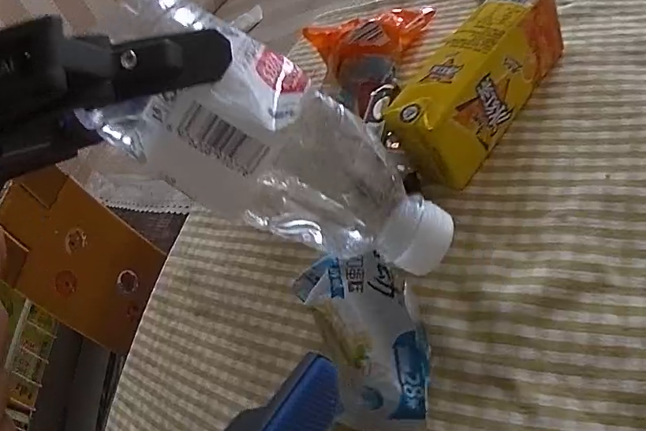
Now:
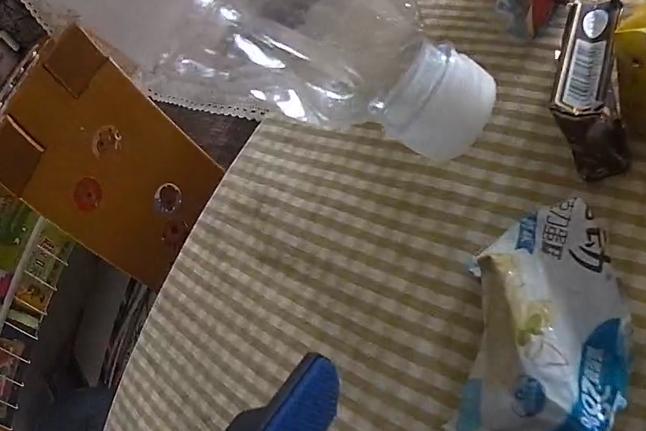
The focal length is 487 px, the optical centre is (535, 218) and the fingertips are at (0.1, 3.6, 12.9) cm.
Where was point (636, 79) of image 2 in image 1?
[406, 142]
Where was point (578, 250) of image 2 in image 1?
[374, 281]
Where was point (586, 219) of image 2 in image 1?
[375, 257]
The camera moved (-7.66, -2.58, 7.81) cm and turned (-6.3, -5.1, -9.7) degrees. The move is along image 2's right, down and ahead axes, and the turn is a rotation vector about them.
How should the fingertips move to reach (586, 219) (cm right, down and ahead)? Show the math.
Same point in image 1: (375, 257)
Lens distortion: small
Corrected for the turn = (375, 257) rotated by (6.3, 5.1, 9.7) degrees = (422, 180)
Disparity in x = 422 − 586 = -164 px
Pixels from centre = 422 − 535 = -113 px
Depth = (focal length × move right − pixels from centre × move ahead) ÷ disparity = (487 × (-7.66) − (-113) × 7.81) ÷ (-164) = (-3730.42 − (-882.53)) ÷ (-164) = -2847.89 ÷ (-164) = 17.4 cm
Right of the camera = (x − centre x) × depth ÷ focal length = (586 − 535) × 17.4 ÷ 487 = 1.8 cm
Down from the camera = (y − centre y) × depth ÷ focal length = (219 − 218) × 17.4 ÷ 487 = 0.0 cm
From the fingertips = (right, down, depth) − fingertips = (1.8, 0.0, 17.4) − (0.1, 3.6, 12.9) = (1.7, -3.6, 4.5) cm
Would closing now pinch that exact spot? no
